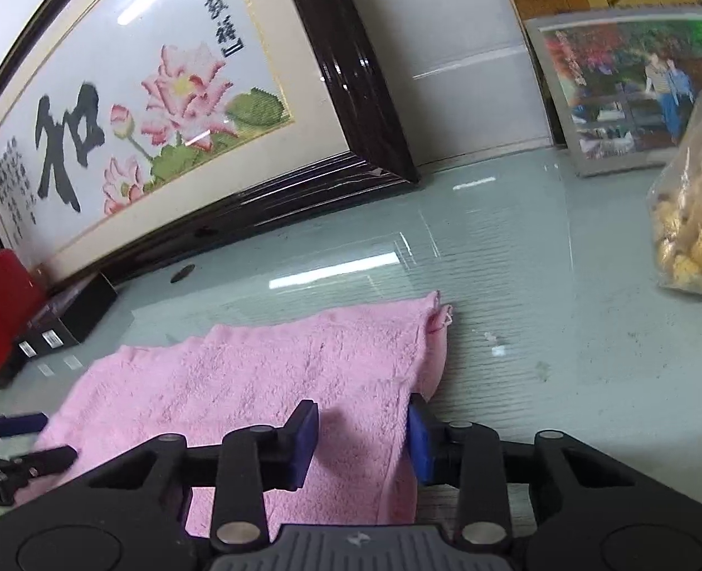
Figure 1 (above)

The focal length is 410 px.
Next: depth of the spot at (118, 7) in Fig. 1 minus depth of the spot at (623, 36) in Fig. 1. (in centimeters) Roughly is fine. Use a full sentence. The extra depth of the spot at (118, 7) in Fig. 1 over the spot at (623, 36) in Fig. 1 is 12 centimetres.
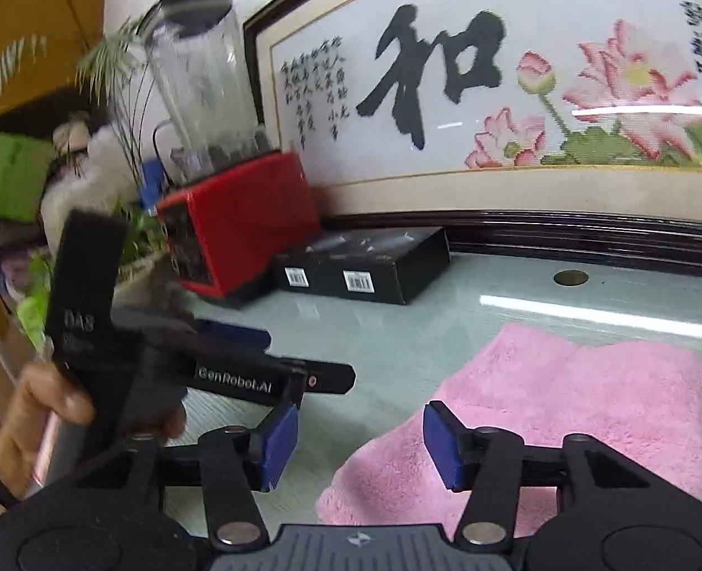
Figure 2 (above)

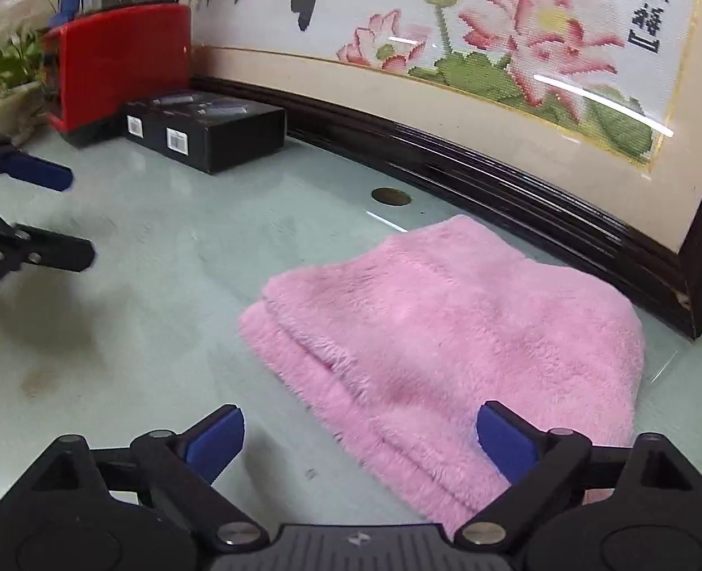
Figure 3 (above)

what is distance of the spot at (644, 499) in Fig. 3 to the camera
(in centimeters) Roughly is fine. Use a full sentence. The depth of the spot at (644, 499) in Fig. 3 is 5 centimetres.
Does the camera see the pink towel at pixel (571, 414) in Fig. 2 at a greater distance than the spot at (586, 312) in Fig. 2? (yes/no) No
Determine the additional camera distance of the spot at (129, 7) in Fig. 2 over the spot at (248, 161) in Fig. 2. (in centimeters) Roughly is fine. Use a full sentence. Subtracting the depth of the spot at (248, 161) in Fig. 2 from that of the spot at (129, 7) in Fig. 2 gives 52 centimetres.
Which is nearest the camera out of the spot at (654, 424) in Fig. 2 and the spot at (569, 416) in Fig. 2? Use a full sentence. Weighing the spot at (654, 424) in Fig. 2 against the spot at (569, 416) in Fig. 2 for camera distance, the nearer is the spot at (654, 424) in Fig. 2.
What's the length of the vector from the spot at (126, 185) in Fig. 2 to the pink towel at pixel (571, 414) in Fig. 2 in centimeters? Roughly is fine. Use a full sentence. Measured in 3D, the distance from the spot at (126, 185) in Fig. 2 to the pink towel at pixel (571, 414) in Fig. 2 is 111 centimetres.
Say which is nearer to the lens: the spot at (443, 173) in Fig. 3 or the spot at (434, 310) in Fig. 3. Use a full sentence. Weighing the spot at (443, 173) in Fig. 3 against the spot at (434, 310) in Fig. 3 for camera distance, the nearer is the spot at (434, 310) in Fig. 3.
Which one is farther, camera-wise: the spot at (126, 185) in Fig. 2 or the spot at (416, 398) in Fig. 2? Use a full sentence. Depth comparison of the spot at (126, 185) in Fig. 2 and the spot at (416, 398) in Fig. 2: the farther is the spot at (126, 185) in Fig. 2.
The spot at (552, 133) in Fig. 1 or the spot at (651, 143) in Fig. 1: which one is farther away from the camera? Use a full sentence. Comparing the spot at (651, 143) in Fig. 1 and the spot at (552, 133) in Fig. 1, the more distant object is the spot at (552, 133) in Fig. 1.
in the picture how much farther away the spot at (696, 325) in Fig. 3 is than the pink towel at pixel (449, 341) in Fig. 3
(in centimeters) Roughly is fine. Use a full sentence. Taking the pink towel at pixel (449, 341) in Fig. 3 as the reference, the spot at (696, 325) in Fig. 3 is farther away by 5 centimetres.
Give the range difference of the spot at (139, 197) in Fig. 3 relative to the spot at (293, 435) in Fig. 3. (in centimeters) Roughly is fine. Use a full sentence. Relative to the camera, the spot at (139, 197) in Fig. 3 is deeper than the spot at (293, 435) in Fig. 3 by 16 centimetres.
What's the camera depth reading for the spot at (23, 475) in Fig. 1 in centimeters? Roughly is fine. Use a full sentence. The range from the camera to the spot at (23, 475) in Fig. 1 is 18 centimetres.
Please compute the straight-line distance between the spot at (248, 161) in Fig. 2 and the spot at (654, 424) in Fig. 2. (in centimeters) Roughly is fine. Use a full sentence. As the crow flies, the spot at (248, 161) in Fig. 2 to the spot at (654, 424) in Fig. 2 is 52 centimetres.
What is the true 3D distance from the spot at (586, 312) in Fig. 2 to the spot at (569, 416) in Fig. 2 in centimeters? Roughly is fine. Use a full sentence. A string stretched from the spot at (586, 312) in Fig. 2 to the spot at (569, 416) in Fig. 2 would measure 16 centimetres.
